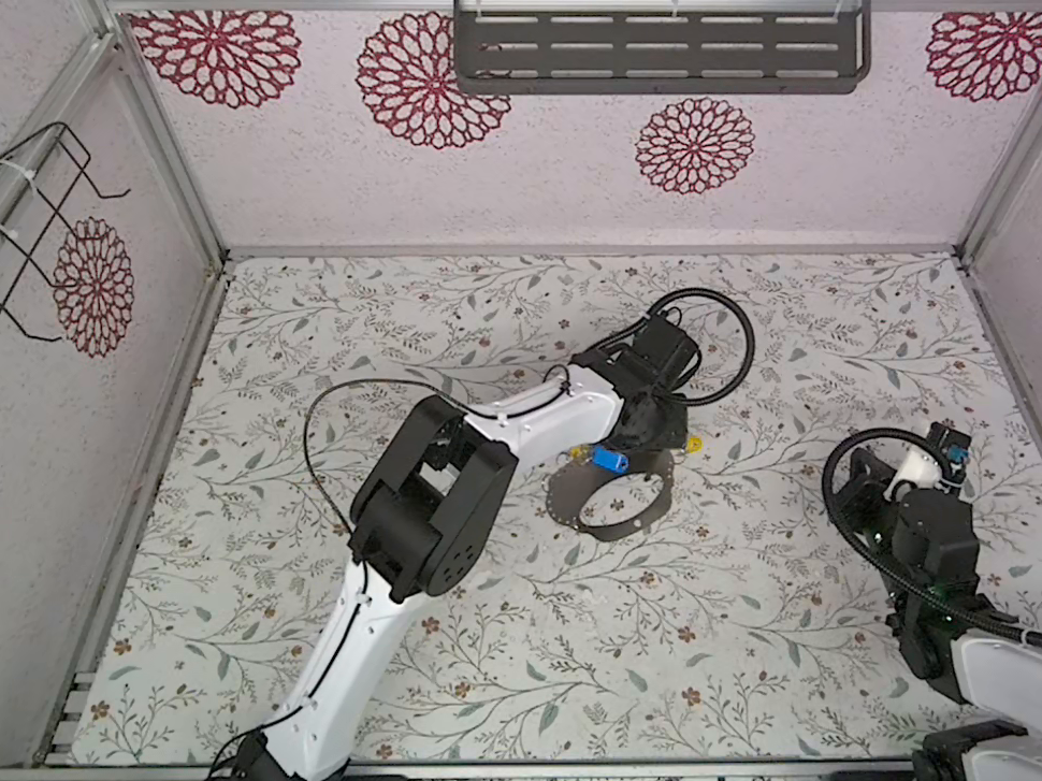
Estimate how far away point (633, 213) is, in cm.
124.2
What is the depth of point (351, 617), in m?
0.617
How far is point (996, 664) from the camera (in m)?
0.603
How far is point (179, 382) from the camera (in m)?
1.140
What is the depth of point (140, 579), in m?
0.911
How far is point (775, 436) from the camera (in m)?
1.033
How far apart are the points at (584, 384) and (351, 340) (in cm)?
50.6
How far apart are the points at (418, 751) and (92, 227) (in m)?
0.711
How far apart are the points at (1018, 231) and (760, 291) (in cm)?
39.1
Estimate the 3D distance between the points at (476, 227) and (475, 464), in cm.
71.9
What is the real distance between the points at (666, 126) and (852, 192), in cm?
31.9
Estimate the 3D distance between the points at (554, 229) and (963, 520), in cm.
75.1
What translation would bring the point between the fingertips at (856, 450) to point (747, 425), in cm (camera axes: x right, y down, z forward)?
-8.8, -1.0, 14.7
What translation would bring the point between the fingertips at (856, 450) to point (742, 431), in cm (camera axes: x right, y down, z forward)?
-9.5, -0.3, 14.4
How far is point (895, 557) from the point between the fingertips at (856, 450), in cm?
19.6
